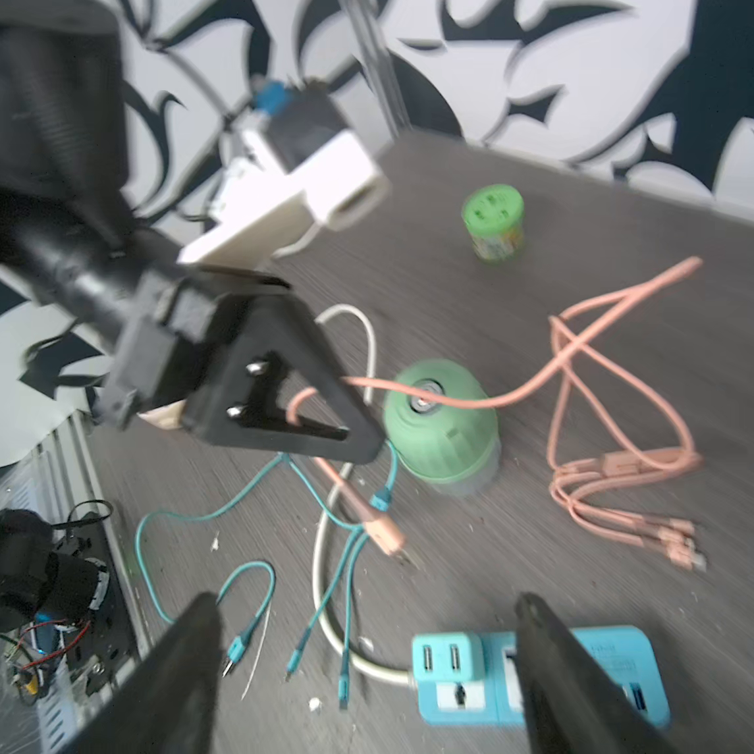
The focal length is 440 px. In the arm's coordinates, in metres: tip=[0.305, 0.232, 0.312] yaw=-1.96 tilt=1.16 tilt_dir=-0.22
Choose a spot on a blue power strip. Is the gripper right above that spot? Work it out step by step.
Blue power strip: pixel (486, 702)
Spot straight below the gripper: (540, 702)
Error right in the image ≈ -0.032 m
Error up in the image ≈ -0.001 m
Image right, in the arm's axes = (cos(yaw), sin(yaw)) = (cos(-1.96), sin(-1.96)) = (-0.379, -0.925)
Image up, in the arm's axes = (-sin(yaw), cos(yaw)) = (0.925, -0.379)
Move = error right × image right + error up × image up = -0.032 × (-0.379, -0.925) + (-0.001) × (0.925, -0.379) = (0.011, 0.030) m
New position = tip + move = (0.305, 0.232) + (0.011, 0.030) = (0.316, 0.262) m
Length of the move = √(0.011² + 0.030²) = 0.032 m
Lined up (within 0.02 m)? 0.032 ≥ 0.02, so no
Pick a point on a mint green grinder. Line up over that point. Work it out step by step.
Mint green grinder: pixel (442, 439)
Spot straight below the gripper: (540, 702)
Error right in the image ≈ -0.031 m
Error up in the image ≈ 0.142 m
Image right, in the arm's axes = (cos(yaw), sin(yaw)) = (cos(-1.96), sin(-1.96)) = (-0.379, -0.925)
Image up, in the arm's axes = (-sin(yaw), cos(yaw)) = (0.925, -0.379)
Move = error right × image right + error up × image up = -0.031 × (-0.379, -0.925) + 0.142 × (0.925, -0.379) = (0.143, -0.025) m
New position = tip + move = (0.305, 0.232) + (0.143, -0.025) = (0.448, 0.207) m
Length of the move = √(0.143² + (-0.025)²) = 0.145 m
Lined up before the move (within 0.02 m)? 0.145 ≥ 0.02, so no
